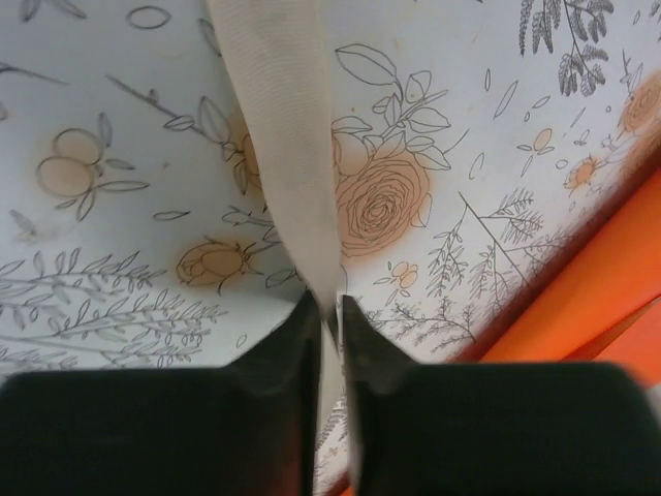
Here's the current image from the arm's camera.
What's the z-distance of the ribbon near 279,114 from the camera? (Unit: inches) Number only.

4.0

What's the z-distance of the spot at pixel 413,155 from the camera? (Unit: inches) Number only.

5.2

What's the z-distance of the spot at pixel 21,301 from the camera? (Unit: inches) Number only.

3.9

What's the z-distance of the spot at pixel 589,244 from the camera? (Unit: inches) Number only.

8.8

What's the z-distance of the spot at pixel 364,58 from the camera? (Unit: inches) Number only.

4.0

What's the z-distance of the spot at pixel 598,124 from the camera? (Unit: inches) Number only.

6.8

